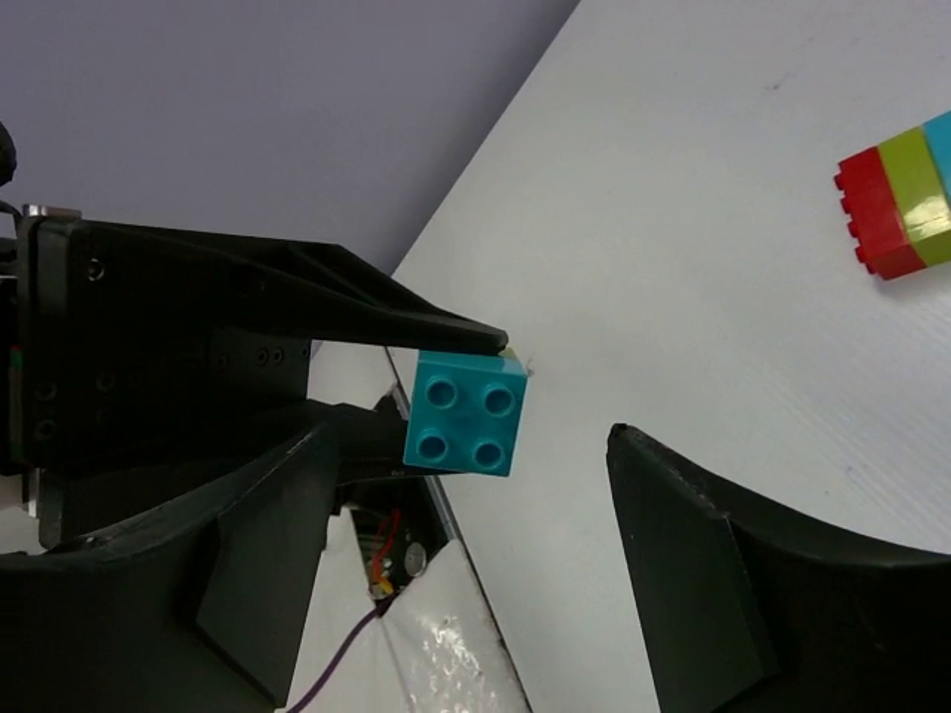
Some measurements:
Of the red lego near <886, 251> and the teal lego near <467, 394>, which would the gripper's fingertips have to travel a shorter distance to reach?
the teal lego
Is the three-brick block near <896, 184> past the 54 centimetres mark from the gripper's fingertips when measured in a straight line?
no
